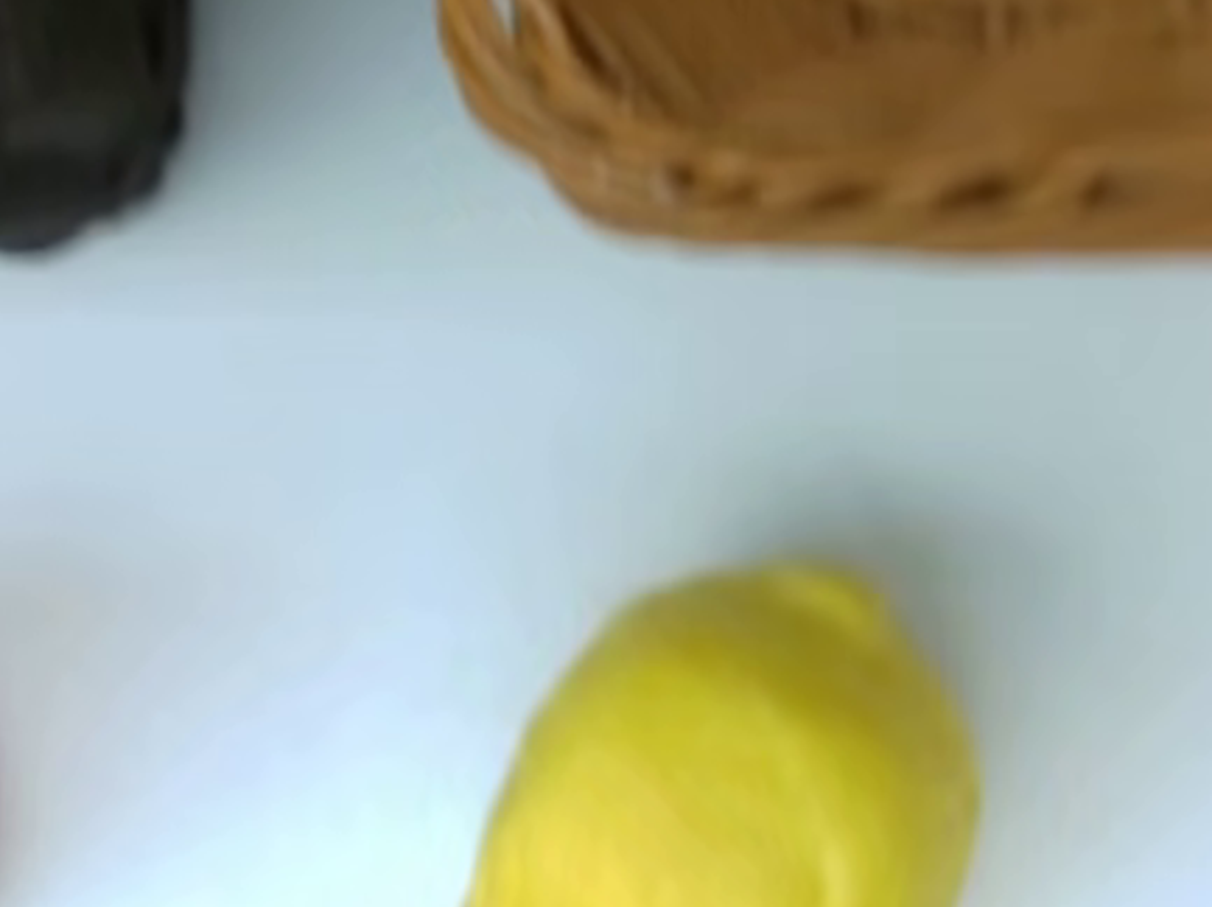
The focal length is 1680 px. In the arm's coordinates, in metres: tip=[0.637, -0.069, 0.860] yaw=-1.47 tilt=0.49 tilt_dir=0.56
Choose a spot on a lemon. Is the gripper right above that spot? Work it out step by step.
Lemon: at (723, 818)
Going straight down, the gripper lands at: (771, 672)
Gap right in the image ≈ -0.006 m
Gap up in the image ≈ -0.016 m
Image right, in the arm's axes = (cos(yaw), sin(yaw)) = (cos(-1.47), sin(-1.47)) = (0.101, -0.995)
Image up, in the arm's axes = (-sin(yaw), cos(yaw)) = (0.995, 0.101)
Move = gap right * image right + gap up * image up = -0.006 * (0.101, -0.995) + (-0.016) * (0.995, 0.101) = (-0.017, 0.004) m
New position = tip + move = (0.637, -0.069) + (-0.017, 0.004) = (0.620, -0.065) m
Length of the move = sqrt((-0.017)^2 + 0.004^2) = 0.017 m
Lined up (within 0.02 m)? 0.017 < 0.02, so yes
